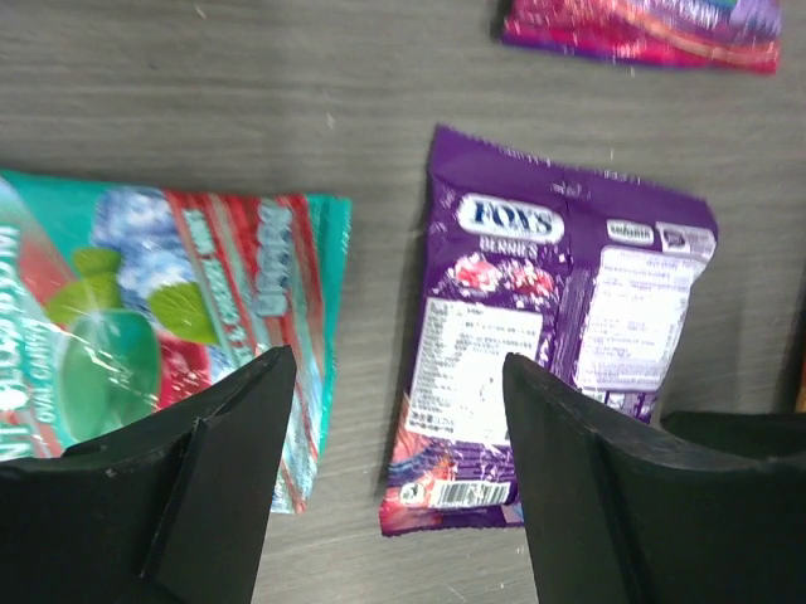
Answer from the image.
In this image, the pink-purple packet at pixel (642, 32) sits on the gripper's right.
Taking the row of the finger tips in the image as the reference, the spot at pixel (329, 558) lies below it.
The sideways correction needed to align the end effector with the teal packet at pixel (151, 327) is 3 inches to the left.
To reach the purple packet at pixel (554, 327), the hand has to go right.
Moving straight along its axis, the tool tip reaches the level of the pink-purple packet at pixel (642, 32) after 5 inches.
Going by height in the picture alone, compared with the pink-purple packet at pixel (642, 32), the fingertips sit lower.
